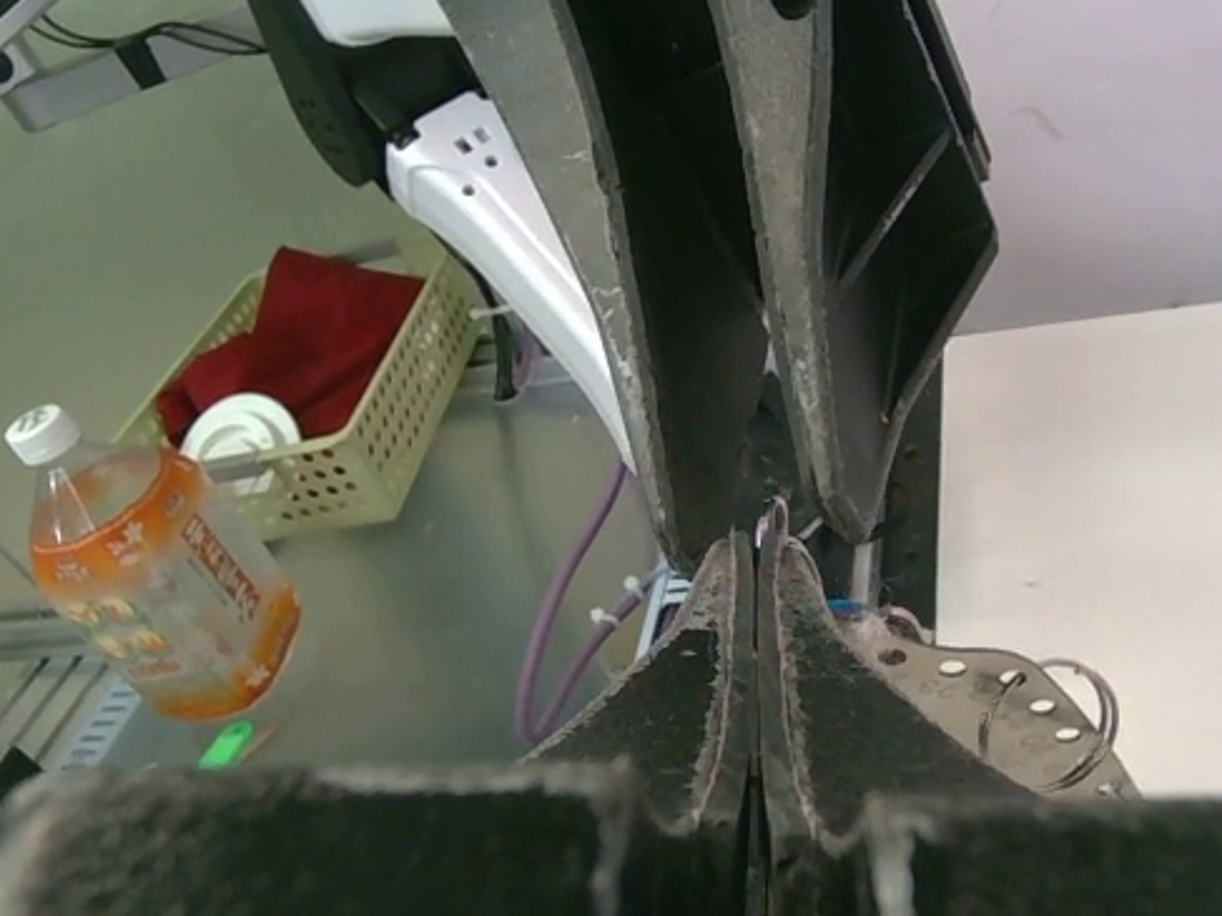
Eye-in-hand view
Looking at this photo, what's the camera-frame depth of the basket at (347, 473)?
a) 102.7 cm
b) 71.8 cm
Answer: b
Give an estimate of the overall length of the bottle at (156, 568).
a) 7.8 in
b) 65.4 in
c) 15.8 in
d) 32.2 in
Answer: a
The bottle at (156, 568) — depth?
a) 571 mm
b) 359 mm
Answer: a
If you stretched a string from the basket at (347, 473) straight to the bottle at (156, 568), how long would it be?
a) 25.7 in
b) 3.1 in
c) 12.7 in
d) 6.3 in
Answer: d
